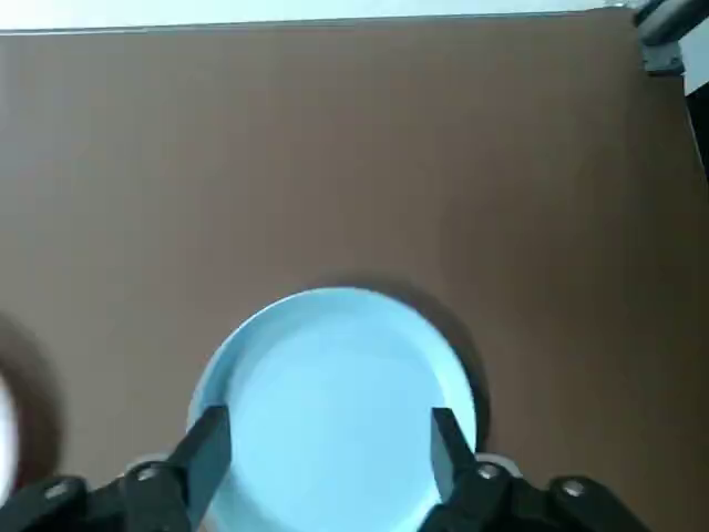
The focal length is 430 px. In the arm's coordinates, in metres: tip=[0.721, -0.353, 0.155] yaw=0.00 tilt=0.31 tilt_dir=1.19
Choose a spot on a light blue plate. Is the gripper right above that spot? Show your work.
Light blue plate: at (343, 399)
Where the gripper would land: (320, 382)
Error right in the image ≈ 0.017 m
Error up in the image ≈ -0.011 m
Image right, in the arm's axes = (cos(yaw), sin(yaw)) = (cos(0.00), sin(0.00)) = (1.000, 0.000)
Image up, in the arm's axes = (-sin(yaw), cos(yaw)) = (0.000, 1.000)
Move = error right × image right + error up × image up = 0.017 × (1.000, 0.000) + (-0.011) × (0.000, 1.000) = (0.017, -0.011) m
Target = tip + move = (0.721, -0.353) + (0.017, -0.011) = (0.738, -0.364) m
Length of the move = √(0.017² + (-0.011)²) = 0.02025 m
Lined up (within 0.02 m)? 0.02025 ≥ 0.02, so no
